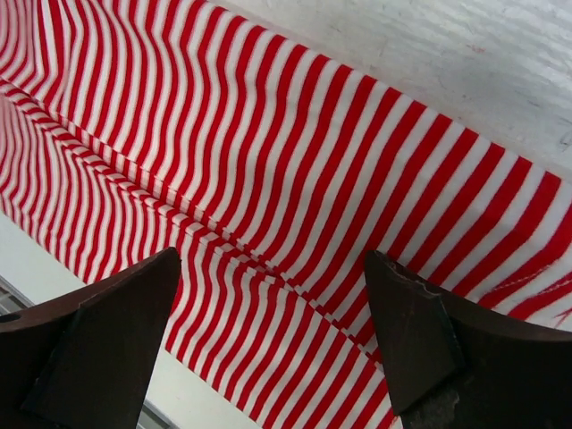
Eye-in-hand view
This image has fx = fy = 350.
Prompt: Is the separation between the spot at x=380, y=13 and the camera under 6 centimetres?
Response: no

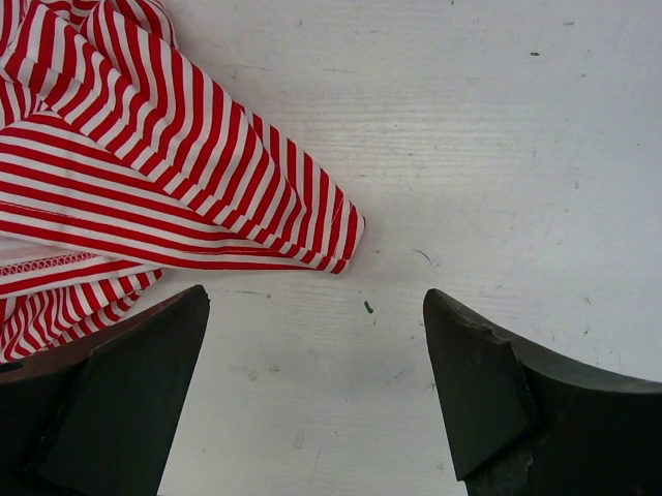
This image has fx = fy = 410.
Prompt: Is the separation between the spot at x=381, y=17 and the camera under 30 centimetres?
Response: yes

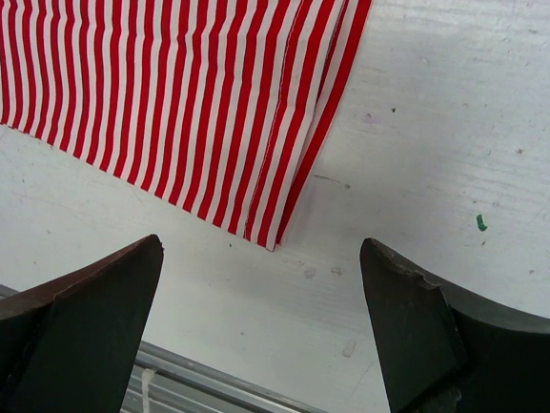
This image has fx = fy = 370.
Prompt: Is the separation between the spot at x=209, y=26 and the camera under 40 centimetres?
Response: yes

